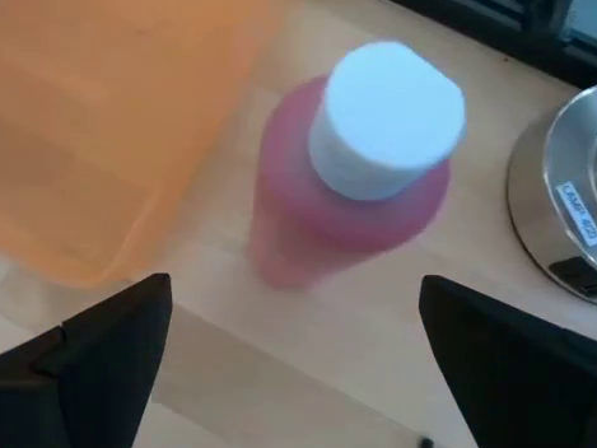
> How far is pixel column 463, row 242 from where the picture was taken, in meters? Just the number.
0.251
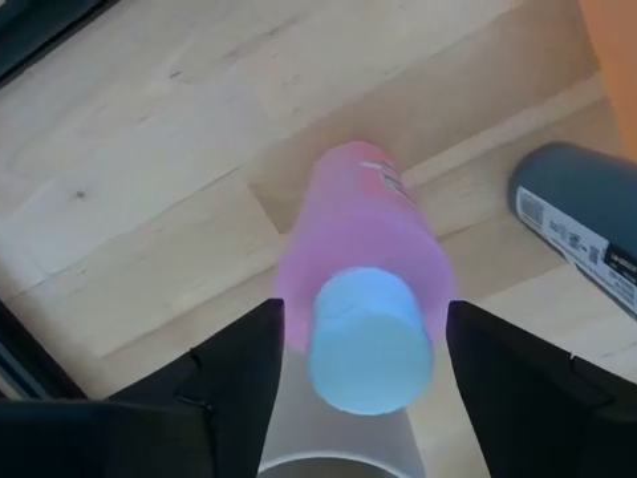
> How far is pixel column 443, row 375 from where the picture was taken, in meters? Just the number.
0.283
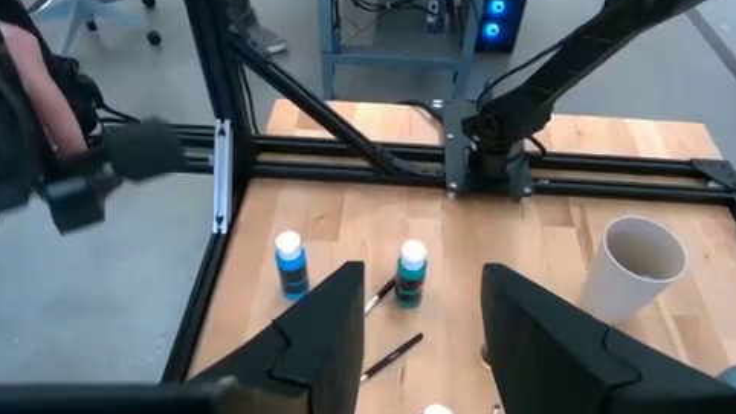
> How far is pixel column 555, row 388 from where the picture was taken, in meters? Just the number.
0.071
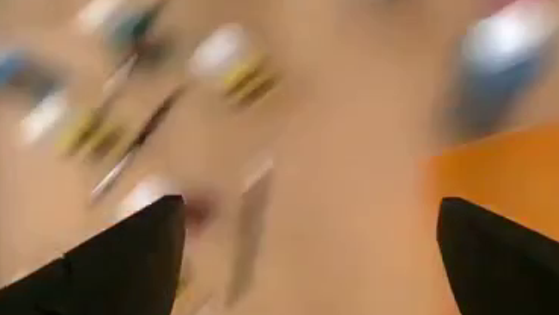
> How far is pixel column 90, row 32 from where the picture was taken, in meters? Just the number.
0.546
